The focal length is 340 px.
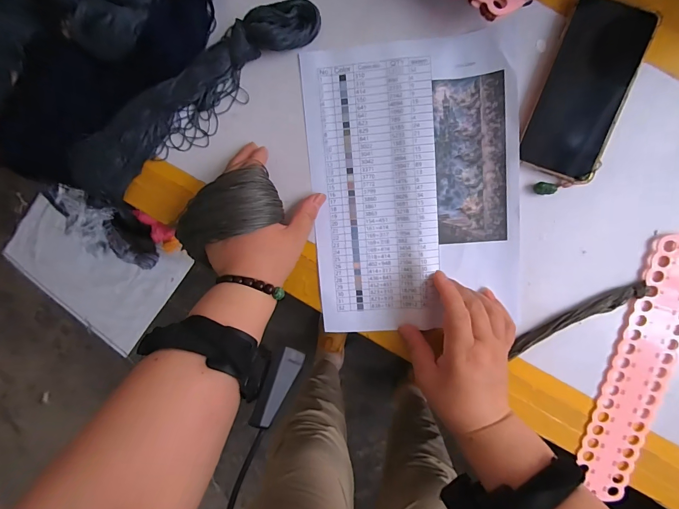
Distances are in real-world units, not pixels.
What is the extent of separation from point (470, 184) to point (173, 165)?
0.319 meters

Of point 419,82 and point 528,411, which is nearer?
point 419,82

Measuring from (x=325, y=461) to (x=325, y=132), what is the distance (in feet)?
1.746

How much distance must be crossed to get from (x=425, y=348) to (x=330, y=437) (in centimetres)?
39.7

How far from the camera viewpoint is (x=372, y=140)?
1.143 feet

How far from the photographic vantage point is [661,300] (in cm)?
34.6

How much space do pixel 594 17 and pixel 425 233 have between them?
1.296 feet

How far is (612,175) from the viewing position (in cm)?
34.0

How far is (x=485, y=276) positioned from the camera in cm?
36.0

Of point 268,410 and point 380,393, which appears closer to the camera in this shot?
point 268,410

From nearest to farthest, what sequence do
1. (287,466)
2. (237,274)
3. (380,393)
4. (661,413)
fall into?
1. (237,274)
2. (661,413)
3. (287,466)
4. (380,393)

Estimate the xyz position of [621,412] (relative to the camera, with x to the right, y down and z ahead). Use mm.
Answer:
(297, 166, 368)

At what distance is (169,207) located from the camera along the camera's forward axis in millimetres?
385

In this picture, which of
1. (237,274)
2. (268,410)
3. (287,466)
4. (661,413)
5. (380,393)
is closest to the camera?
(268,410)

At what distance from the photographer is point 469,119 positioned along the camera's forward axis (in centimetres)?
34.0

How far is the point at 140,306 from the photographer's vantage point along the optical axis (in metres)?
1.124

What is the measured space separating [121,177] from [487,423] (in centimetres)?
44.4

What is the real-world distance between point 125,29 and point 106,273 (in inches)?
38.57

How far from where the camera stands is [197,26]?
0.325 m

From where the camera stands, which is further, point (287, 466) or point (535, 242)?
point (287, 466)

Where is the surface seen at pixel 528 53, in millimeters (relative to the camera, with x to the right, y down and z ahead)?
(182, -194, 322)

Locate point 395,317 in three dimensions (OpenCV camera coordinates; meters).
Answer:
(0.061, 0.068, 0.375)

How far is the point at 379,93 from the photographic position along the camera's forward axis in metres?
0.340
